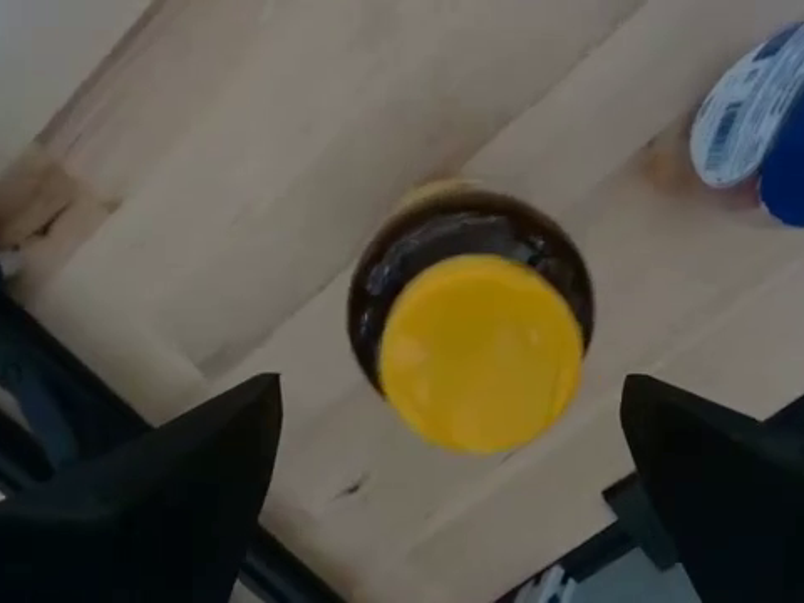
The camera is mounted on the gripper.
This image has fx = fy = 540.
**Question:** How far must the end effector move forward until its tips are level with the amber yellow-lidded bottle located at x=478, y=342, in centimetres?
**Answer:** 1.5 centimetres

